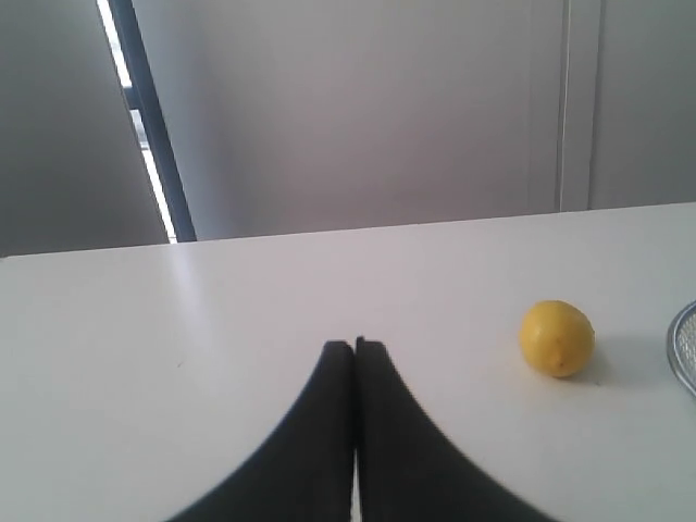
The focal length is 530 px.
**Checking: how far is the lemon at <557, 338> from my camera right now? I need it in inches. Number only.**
15.7

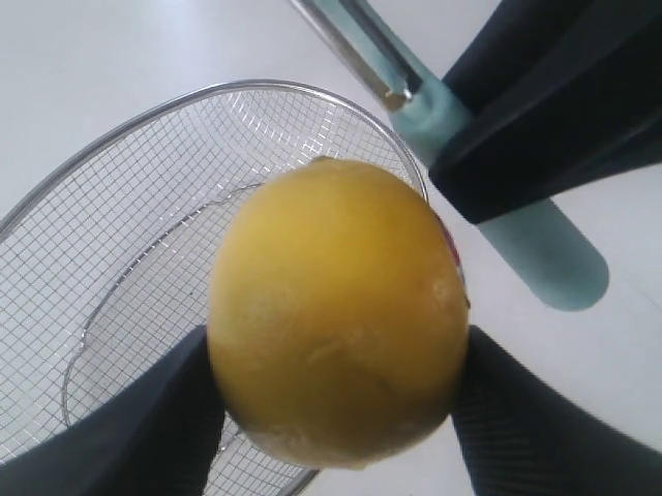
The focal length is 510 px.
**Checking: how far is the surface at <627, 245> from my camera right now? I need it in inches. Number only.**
15.3

